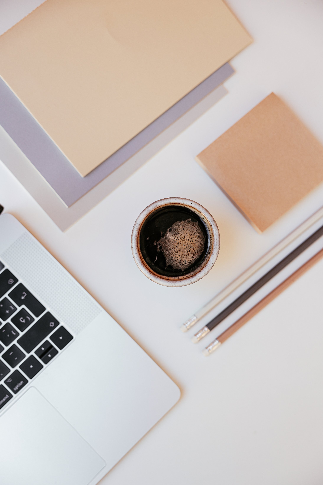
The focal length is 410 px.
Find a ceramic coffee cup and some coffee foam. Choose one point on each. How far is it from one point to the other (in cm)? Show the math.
Ceramic coffee cup: at (175, 242), depth ≈ 35.7 cm
Coffee foam: at (181, 244), depth ≈ 35.7 cm
Gap in the image plane ≈ 0.6 cm
Depth gap = 35.7 - 35.7 = 0.0 cm
Distance = √(gap in the image plane² + depth gap²) = √(0.6² + 0.0²) = 0.6 cm
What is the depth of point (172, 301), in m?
0.392
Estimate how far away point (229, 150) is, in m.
0.385
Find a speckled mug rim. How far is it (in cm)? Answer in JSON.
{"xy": [207, 258], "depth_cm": 33.8}
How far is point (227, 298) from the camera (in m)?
0.399
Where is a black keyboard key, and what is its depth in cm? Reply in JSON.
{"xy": [38, 332], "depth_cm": 37.2}
